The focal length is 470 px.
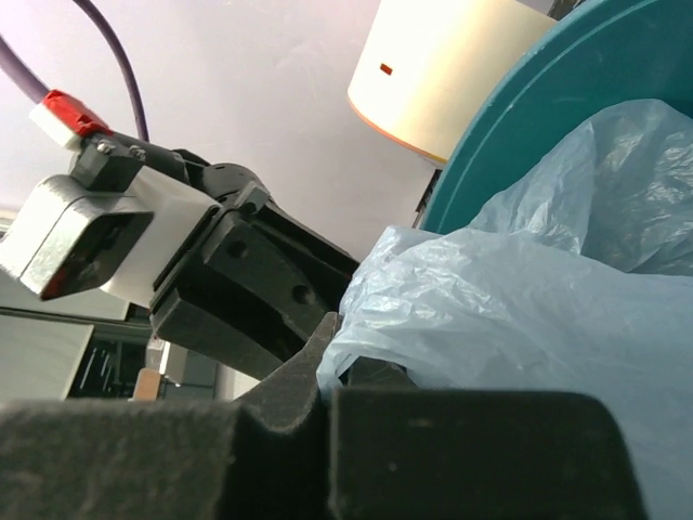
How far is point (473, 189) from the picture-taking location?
0.826 feet

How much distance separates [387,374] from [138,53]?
75.0 centimetres

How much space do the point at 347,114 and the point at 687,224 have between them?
655 millimetres

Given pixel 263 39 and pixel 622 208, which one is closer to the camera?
pixel 622 208

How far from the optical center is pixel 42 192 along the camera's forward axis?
166 mm

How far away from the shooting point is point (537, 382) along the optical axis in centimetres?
10.1

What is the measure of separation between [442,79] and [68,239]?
404 mm

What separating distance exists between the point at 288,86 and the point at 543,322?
0.707 m

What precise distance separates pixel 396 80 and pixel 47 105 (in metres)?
0.387

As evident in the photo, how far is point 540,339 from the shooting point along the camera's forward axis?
108 millimetres

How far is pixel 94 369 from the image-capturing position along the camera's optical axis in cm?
327.5

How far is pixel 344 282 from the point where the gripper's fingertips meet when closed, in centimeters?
8.7

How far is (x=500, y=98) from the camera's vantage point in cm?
21.6

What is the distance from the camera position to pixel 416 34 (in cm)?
47.3

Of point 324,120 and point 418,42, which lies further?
point 324,120

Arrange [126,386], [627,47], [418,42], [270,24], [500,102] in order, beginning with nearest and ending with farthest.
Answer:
[627,47] < [500,102] < [418,42] < [270,24] < [126,386]

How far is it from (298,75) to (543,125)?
57.9 centimetres

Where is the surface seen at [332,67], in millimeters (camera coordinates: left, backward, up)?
(20, -729, 297)

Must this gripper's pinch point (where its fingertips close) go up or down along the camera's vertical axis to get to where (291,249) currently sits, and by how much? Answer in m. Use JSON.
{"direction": "up", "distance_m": 0.024}

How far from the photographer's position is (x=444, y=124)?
0.493 meters

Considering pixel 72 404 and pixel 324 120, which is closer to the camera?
pixel 72 404

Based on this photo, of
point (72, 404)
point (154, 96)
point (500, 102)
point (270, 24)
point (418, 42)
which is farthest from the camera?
point (154, 96)

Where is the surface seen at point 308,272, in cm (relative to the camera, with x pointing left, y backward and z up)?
(1.8, -22.3, -0.6)

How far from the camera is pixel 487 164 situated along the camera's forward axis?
0.242 meters

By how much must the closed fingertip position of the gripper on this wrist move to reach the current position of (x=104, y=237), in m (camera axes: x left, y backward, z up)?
(0.090, -0.030, 0.027)

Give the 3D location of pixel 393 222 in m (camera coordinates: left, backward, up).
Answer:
(-0.095, -0.936, 0.074)

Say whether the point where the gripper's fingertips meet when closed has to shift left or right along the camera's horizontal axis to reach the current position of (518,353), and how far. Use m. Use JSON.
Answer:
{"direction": "right", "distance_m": 0.040}
